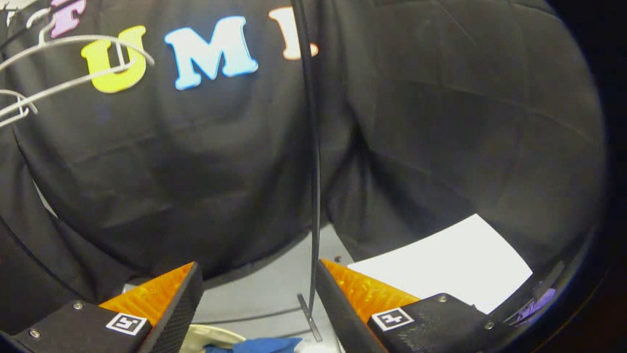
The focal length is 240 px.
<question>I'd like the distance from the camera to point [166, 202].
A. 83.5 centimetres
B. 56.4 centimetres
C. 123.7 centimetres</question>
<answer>A</answer>
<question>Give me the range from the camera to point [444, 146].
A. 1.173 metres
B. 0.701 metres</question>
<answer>B</answer>
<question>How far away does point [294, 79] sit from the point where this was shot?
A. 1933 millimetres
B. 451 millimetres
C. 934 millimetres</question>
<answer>C</answer>
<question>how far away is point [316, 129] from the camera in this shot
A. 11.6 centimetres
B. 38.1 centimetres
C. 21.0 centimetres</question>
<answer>B</answer>
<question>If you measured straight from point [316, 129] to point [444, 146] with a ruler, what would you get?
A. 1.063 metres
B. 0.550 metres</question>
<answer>B</answer>
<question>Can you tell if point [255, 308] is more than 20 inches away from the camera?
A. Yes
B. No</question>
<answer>A</answer>
